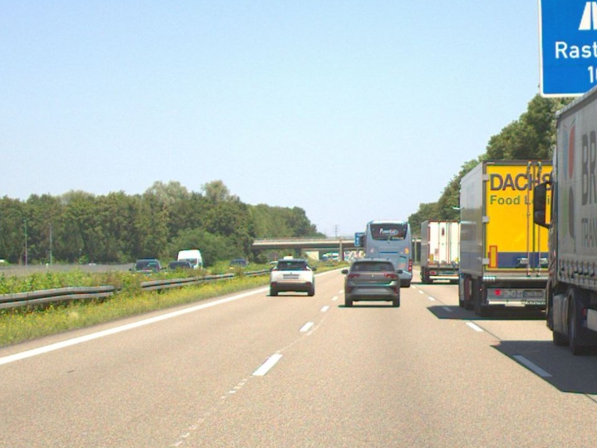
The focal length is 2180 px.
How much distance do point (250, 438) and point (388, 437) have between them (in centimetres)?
119

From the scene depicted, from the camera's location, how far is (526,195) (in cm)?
5326

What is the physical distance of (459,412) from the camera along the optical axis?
70.0 feet

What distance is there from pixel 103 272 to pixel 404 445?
43.7 m

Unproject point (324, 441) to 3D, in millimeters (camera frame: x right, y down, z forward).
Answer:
(220, 1813, 18271)

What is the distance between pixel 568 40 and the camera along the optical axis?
5724cm

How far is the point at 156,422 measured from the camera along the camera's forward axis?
2013 cm

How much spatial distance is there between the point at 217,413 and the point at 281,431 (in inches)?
77.9

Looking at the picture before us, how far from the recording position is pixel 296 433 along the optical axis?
19.2 meters

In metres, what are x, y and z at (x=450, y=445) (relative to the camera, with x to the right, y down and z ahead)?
(1.25, 1.81, 17.84)

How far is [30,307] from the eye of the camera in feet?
158

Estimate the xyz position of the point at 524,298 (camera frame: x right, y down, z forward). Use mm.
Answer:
(5548, 1813, 53308)

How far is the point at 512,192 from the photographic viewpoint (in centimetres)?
5297

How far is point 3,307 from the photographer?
4463 cm

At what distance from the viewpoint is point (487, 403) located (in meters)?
23.0

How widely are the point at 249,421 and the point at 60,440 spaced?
2.45 meters
